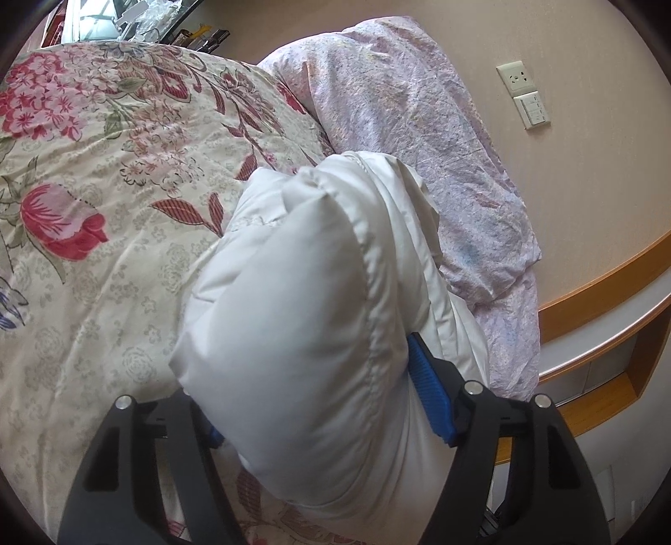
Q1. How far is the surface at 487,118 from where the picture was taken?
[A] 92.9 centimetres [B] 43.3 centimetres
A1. B

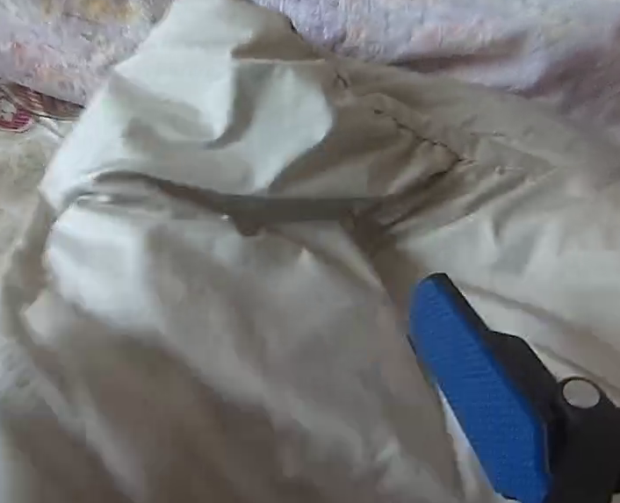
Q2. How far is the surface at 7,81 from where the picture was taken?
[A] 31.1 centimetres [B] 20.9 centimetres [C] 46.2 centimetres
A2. B

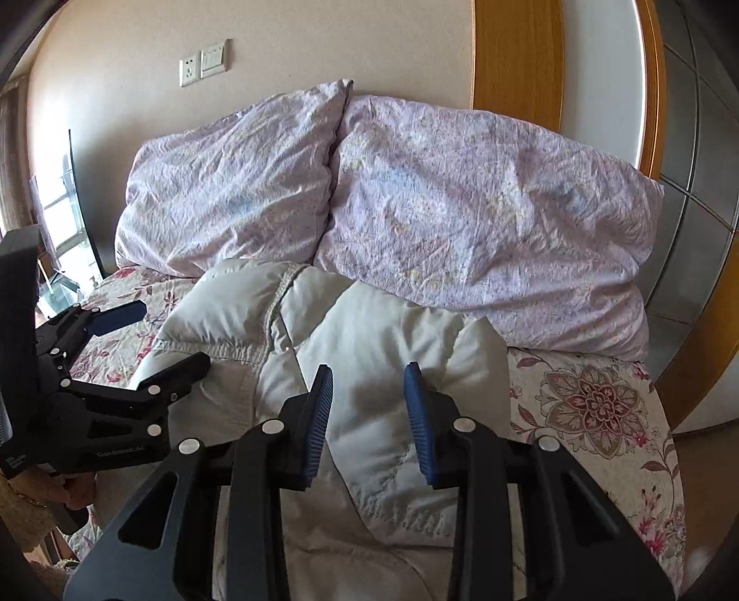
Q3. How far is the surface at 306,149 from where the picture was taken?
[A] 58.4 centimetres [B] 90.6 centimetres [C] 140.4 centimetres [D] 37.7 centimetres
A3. D

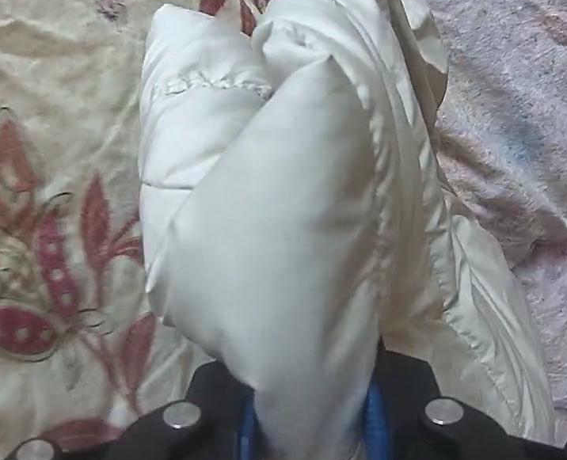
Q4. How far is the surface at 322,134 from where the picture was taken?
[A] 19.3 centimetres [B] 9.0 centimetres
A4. B

